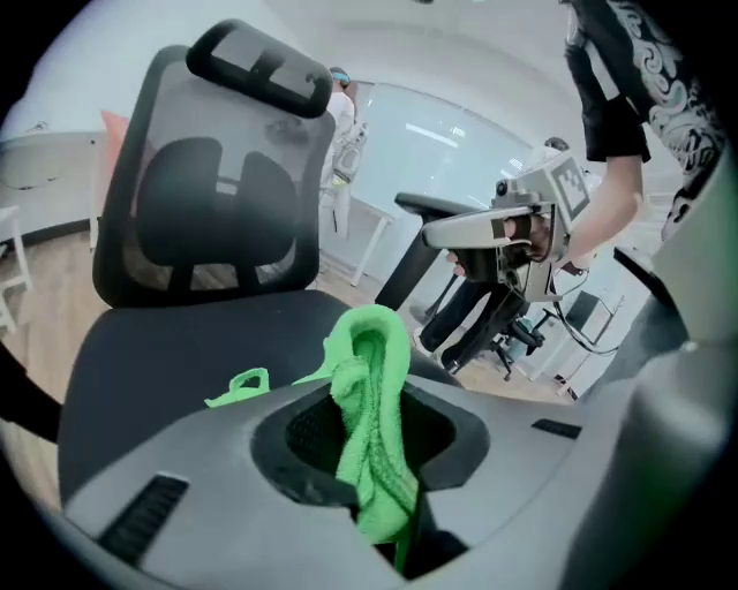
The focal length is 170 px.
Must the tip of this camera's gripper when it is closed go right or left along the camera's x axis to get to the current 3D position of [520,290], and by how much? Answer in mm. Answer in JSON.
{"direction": "right", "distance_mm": 171}

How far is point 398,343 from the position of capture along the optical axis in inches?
3.79

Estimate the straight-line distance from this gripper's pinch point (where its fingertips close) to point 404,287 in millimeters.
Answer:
256

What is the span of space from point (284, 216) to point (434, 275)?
1774 millimetres

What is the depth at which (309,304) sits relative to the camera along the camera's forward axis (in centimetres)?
37.5

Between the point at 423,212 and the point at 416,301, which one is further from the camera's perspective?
the point at 416,301

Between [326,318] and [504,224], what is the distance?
0.32 m

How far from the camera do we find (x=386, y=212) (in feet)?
4.46

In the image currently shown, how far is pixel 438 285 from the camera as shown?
1.87 m

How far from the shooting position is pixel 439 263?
1801mm

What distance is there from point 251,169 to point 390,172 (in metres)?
1.99

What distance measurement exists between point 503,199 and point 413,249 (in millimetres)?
183

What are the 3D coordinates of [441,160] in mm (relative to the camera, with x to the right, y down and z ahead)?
(852, -1484, 1617)

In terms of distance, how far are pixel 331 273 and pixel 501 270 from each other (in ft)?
5.46

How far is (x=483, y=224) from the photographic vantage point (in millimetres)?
140

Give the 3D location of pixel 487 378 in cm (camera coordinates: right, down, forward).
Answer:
(107.0, 78.4, 125.7)

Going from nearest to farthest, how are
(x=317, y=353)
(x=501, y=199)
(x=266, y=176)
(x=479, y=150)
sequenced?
(x=501, y=199), (x=317, y=353), (x=266, y=176), (x=479, y=150)

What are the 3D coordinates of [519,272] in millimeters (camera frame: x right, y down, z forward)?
(171, -20, 156)

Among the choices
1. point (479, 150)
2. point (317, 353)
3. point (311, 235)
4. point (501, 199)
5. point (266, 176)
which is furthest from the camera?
point (479, 150)

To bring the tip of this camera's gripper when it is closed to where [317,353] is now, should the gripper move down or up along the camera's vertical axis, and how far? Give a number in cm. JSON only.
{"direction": "down", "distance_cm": 4.7}

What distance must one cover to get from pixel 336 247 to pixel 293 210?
5.804ft

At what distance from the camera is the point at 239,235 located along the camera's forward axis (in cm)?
30.6

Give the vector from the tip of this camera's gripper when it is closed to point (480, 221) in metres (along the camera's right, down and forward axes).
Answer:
(0.101, -0.119, 0.032)

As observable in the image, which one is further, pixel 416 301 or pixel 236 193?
pixel 416 301

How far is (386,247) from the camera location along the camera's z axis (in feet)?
6.82

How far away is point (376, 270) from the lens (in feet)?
7.18

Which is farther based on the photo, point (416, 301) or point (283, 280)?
point (416, 301)
